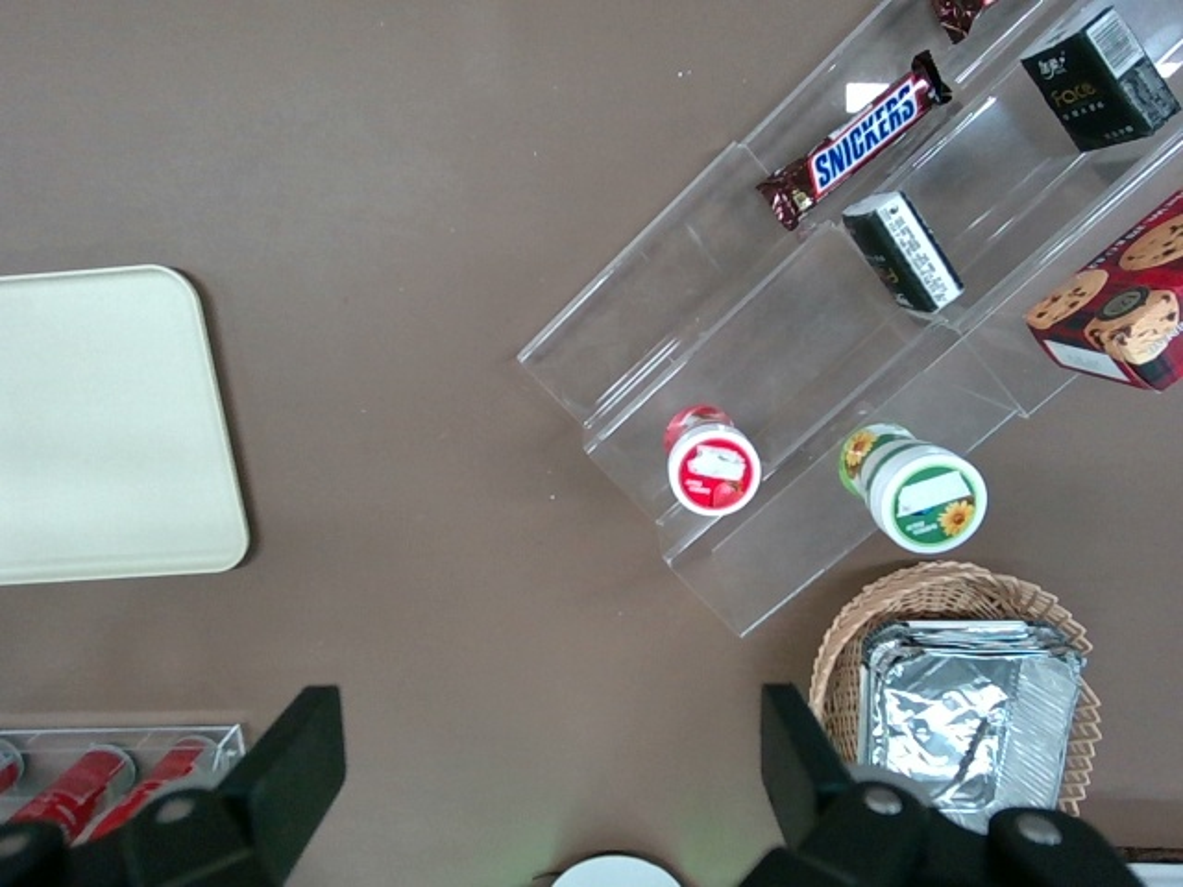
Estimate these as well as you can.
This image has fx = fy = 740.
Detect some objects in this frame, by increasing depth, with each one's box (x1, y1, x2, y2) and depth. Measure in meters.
1. white and green jar: [839, 423, 987, 554]; 0.355 m
2. white round object: [667, 423, 762, 517]; 0.386 m
3. black box: [843, 192, 963, 312]; 0.417 m
4. chocolate bar: [758, 52, 952, 231]; 0.487 m
5. clear plastic bin: [519, 0, 1183, 634]; 0.565 m
6. wicker basket: [810, 562, 1100, 815]; 0.607 m

